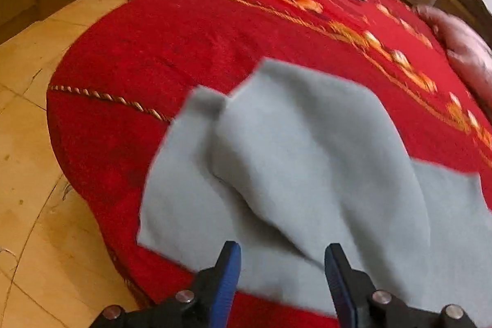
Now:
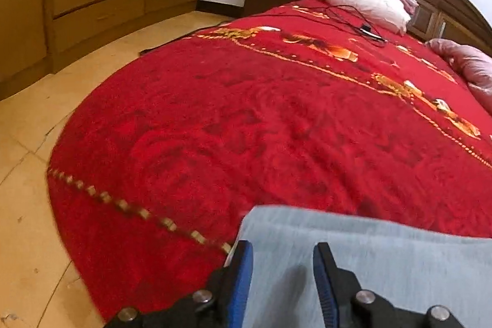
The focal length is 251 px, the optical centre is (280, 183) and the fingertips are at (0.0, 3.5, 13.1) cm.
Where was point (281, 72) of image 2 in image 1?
[242, 14]
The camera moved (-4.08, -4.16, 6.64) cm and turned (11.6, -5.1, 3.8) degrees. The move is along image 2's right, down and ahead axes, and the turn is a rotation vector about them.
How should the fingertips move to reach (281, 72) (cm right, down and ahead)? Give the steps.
Match in image 1: (242, 14)
Lens distortion: too large to triangulate
Estimated depth ≈ 28.1 cm
Right of the camera ≈ 0.2 cm
Down from the camera ≈ -13.4 cm
Offset = (right, down, depth) - fingertips = (0.2, -13.4, 28.1) - (0.0, 3.5, 13.1) = (0.2, -16.9, 15.0) cm
Would closing now pinch that exact spot? no
